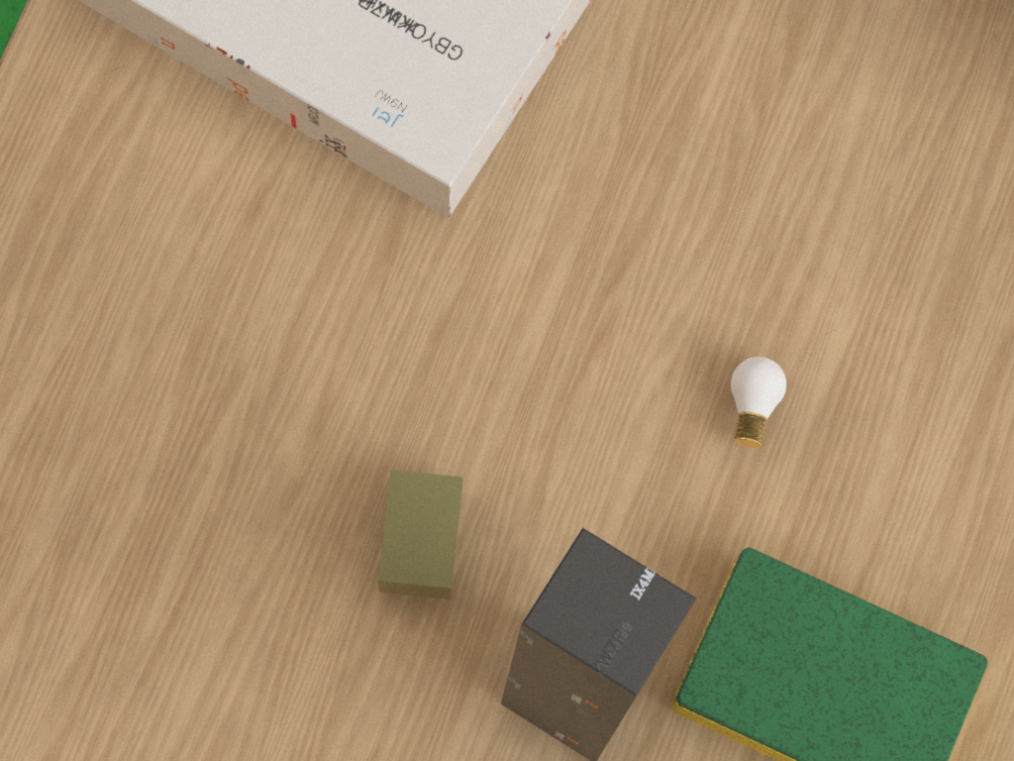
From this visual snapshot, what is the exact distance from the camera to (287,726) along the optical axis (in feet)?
3.308

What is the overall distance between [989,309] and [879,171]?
7.6 cm

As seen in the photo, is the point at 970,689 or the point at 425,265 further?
the point at 425,265

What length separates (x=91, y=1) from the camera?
3.536ft

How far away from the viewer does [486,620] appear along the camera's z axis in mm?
1023

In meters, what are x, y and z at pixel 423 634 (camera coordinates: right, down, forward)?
(-0.034, 0.103, 1.020)

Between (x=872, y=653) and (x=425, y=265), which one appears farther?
(x=425, y=265)

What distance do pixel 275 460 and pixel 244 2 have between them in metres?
0.191

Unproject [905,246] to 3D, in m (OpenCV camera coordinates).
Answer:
(0.170, -0.057, 1.073)

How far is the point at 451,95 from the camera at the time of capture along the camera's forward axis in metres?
1.040

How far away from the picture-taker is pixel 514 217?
1069mm

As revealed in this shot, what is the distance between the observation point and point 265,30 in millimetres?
1044

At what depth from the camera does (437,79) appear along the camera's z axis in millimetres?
1041

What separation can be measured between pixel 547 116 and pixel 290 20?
119 millimetres

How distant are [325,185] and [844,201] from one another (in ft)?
0.729

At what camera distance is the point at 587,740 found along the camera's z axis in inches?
38.10

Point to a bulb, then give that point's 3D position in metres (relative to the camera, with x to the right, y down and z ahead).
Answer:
(756, 397), at (0.102, 0.007, 1.032)

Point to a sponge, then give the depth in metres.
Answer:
[824, 673], 0.995 metres
